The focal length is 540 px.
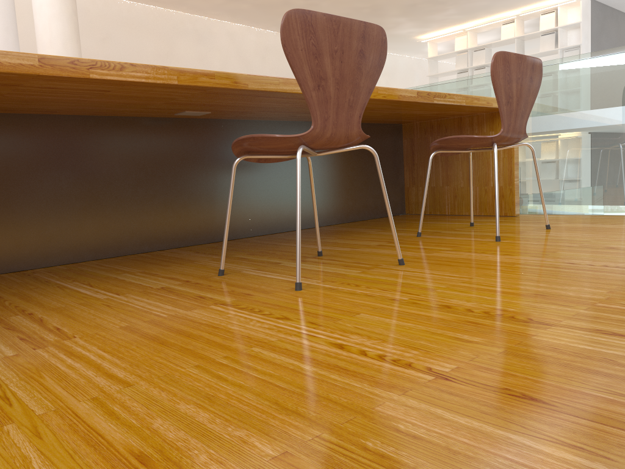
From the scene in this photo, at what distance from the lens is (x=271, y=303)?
4.05 ft

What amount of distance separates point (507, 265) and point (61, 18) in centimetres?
561

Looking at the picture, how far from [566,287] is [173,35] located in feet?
26.9

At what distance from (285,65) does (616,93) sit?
780 centimetres

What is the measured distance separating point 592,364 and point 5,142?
1.92 meters

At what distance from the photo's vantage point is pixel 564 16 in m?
8.63

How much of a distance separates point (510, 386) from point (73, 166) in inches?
72.2

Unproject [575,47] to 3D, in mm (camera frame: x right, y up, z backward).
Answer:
(4115, 2930, -8476)

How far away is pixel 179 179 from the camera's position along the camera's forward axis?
7.68ft

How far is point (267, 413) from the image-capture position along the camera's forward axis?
0.66 meters

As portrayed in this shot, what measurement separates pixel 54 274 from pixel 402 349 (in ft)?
4.59

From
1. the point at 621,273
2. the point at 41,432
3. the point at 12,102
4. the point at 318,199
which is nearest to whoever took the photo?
the point at 41,432

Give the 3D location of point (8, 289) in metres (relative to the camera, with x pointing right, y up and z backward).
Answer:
(-0.90, -0.16, -1.60)

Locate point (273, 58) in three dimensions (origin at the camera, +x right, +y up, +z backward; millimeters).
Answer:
(-685, 3111, -9561)

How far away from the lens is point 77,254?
2.07 m

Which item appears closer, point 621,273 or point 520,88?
point 621,273

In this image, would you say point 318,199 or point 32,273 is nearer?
point 32,273

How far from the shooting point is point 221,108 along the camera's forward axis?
6.88 ft

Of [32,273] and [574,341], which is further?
[32,273]

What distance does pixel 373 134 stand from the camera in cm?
316

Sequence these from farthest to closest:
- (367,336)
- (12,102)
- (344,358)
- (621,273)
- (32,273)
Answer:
1. (32,273)
2. (12,102)
3. (621,273)
4. (367,336)
5. (344,358)

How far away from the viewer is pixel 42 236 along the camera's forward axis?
1.99 meters

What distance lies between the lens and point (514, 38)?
9104mm
